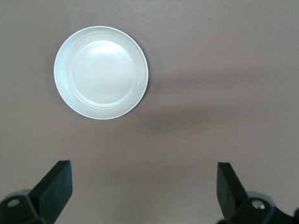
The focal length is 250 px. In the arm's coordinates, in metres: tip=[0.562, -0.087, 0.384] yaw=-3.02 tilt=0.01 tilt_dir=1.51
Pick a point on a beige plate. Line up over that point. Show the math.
Beige plate: pixel (101, 71)
Spot straight below the gripper: (156, 82)
Gap right in the picture ≈ -0.121 m
Gap up in the picture ≈ 0.026 m
Picture right, in the arm's axes = (cos(yaw), sin(yaw)) = (cos(-3.02), sin(-3.02)) = (-0.993, -0.121)
Picture up, in the arm's axes = (-sin(yaw), cos(yaw)) = (0.121, -0.993)
Move = gap right * picture right + gap up * picture up = -0.121 * (-0.993, -0.121) + 0.026 * (0.121, -0.993) = (0.123, -0.011) m
Target = tip + move = (0.562, -0.087) + (0.123, -0.011) = (0.685, -0.098) m
Length of the move = sqrt(0.123^2 + (-0.011)^2) = 0.123 m
Already lined up (within 0.02 m)? 0.123 >= 0.02, so no
